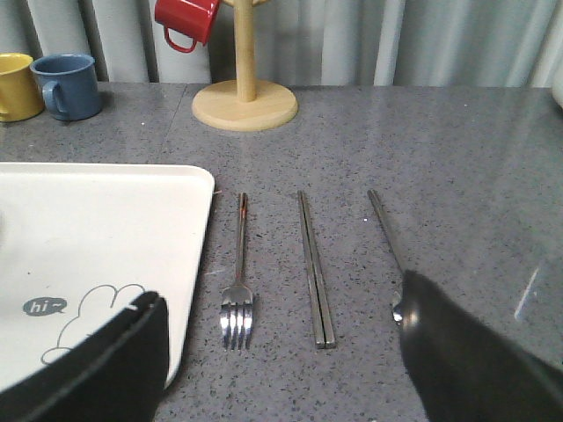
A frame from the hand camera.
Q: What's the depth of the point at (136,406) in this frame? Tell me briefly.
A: Roughly 9.3 centimetres from the viewpoint.
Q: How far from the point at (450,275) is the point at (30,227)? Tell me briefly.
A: Best guess: 37.8 centimetres.
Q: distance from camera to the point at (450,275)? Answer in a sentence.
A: The point at (450,275) sits about 36.9 centimetres away.
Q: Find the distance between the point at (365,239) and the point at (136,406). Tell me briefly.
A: approx 32.8 centimetres
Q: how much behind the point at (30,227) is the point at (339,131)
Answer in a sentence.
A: The point at (339,131) sits 16.6 centimetres further back.
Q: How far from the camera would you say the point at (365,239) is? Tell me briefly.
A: Close to 40.2 centimetres.
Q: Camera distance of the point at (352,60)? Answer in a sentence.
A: It's about 67.6 centimetres away.
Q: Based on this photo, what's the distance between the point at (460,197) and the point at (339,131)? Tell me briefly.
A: Somewhere around 18.0 centimetres.
